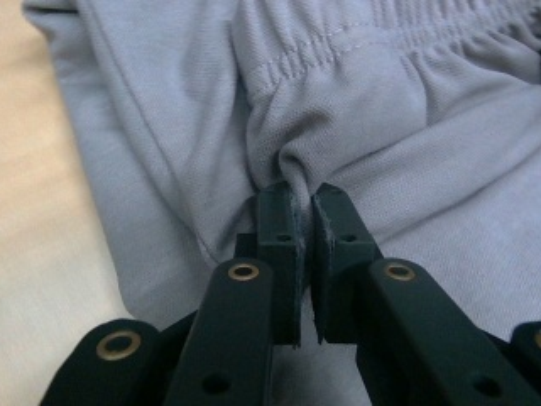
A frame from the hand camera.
Q1. The gathered elastic waistband at [345, 51]: more than 6 inches from the lens or not? Yes or no?
A1. no

Q2. How much distance separates the camera from the spot at pixel [433, 98]? [inches]
A2. about 5.1 inches

Q3. From where the camera stands, is the spot at pixel [381, 26] or the spot at pixel [93, 213] closer?
A3. the spot at pixel [93, 213]

